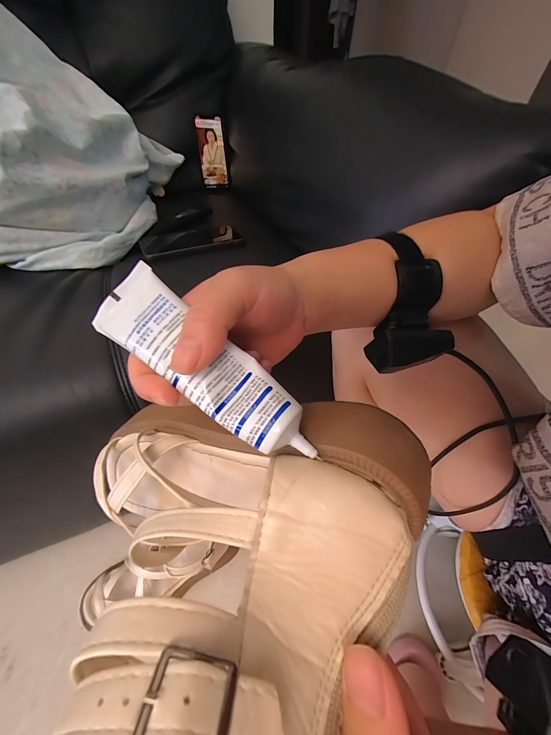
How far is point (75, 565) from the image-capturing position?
1.625ft

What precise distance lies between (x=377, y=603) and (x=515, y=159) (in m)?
0.41

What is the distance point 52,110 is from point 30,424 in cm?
41.7

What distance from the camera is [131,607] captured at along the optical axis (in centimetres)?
9.0

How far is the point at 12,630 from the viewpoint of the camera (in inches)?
17.49

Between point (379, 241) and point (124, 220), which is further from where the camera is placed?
point (124, 220)

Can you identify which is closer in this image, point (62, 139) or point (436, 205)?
point (436, 205)

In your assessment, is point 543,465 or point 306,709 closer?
point 306,709

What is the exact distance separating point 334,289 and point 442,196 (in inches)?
9.86

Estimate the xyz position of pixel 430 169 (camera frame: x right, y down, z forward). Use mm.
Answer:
(191, -244, 341)

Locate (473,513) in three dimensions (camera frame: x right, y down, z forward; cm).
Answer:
(24.0, 17.7, 33.6)

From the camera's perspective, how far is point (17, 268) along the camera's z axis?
38.0cm

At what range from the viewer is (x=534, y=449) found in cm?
22.8

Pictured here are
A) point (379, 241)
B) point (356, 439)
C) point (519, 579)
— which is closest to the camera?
point (356, 439)

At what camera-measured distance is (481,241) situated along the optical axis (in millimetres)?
222

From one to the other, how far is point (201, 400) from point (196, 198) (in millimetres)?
668

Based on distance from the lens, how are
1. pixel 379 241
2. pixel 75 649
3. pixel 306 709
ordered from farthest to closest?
pixel 75 649 > pixel 379 241 > pixel 306 709

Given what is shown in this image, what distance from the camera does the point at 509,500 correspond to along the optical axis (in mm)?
315

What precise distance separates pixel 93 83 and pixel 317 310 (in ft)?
2.29

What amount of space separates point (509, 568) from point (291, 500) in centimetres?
36.4

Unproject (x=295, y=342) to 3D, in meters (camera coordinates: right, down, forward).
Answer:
(0.015, -0.019, 0.207)

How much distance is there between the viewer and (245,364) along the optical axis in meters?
0.15

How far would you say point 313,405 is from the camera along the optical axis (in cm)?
16.9
